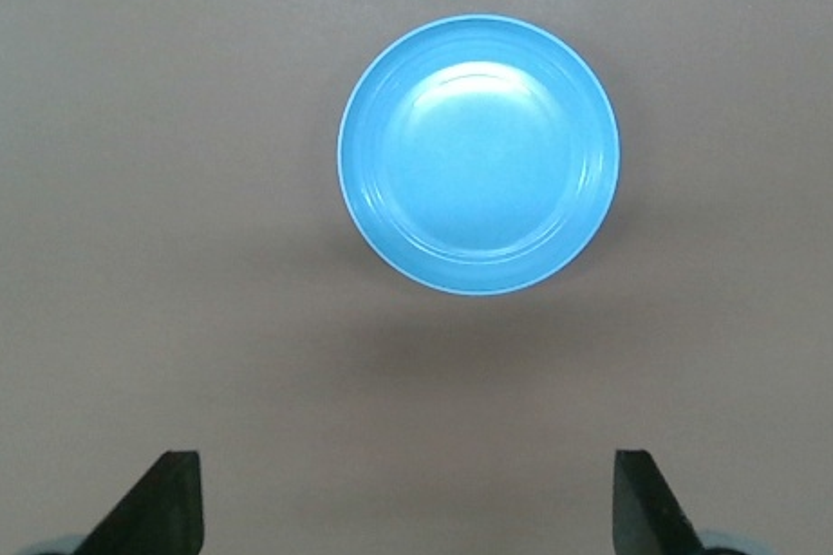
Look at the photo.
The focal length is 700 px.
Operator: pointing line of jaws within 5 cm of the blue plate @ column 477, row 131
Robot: nope
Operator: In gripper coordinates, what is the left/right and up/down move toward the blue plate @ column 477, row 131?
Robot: right: 2.7 cm and up: 8.2 cm
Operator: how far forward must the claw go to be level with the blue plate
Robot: around 35.1 cm
